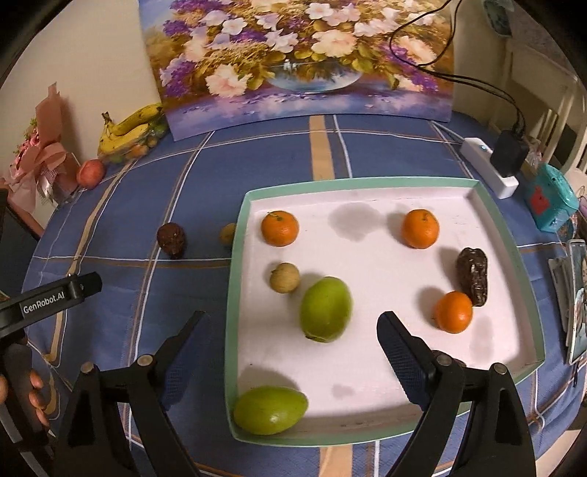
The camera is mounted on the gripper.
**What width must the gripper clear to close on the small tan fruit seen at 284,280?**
24mm

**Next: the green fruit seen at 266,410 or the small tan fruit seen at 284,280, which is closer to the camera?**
the green fruit

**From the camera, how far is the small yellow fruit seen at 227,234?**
219mm

